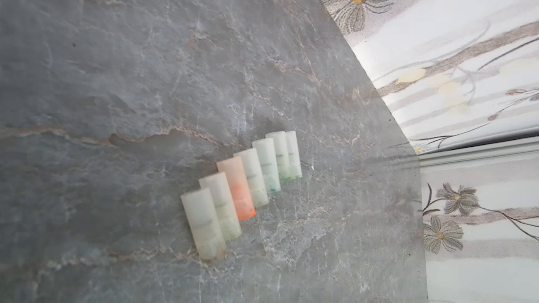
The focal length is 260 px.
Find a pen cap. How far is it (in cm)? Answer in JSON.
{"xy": [215, 183], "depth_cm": 14.2}
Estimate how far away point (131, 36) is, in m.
0.12
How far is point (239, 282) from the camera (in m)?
0.17
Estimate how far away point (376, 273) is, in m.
0.37
